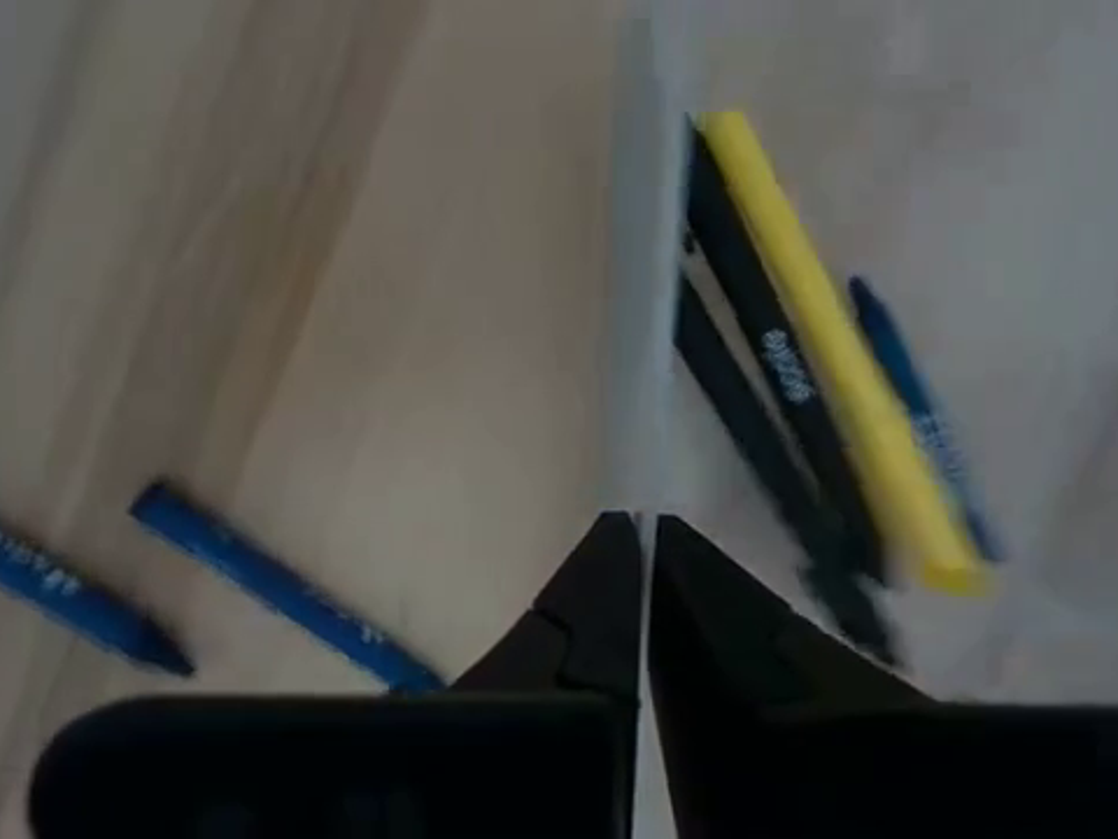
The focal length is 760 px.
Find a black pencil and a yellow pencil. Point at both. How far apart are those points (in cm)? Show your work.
Black pencil: at (718, 222), depth ≈ 15.8 cm
Yellow pencil: at (904, 490), depth ≈ 16.7 cm
Gap across the image ≈ 7.1 cm
Depth gap = 16.7 - 15.8 = 0.9 cm
Straight-line distance = sqrt(gap across the image^2 + depth gap^2) = sqrt(7.1^2 + 0.9^2) = 7.2 cm
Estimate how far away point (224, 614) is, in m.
0.17
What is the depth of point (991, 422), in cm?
23.7
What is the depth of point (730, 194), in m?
0.16
